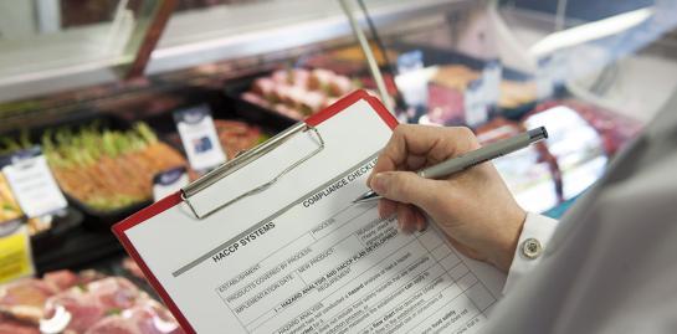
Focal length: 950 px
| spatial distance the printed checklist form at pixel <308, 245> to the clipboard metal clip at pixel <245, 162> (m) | 0.080 |
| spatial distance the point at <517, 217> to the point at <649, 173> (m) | 0.249 |
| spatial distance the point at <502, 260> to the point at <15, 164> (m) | 0.537 |
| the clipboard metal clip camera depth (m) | 0.714 |
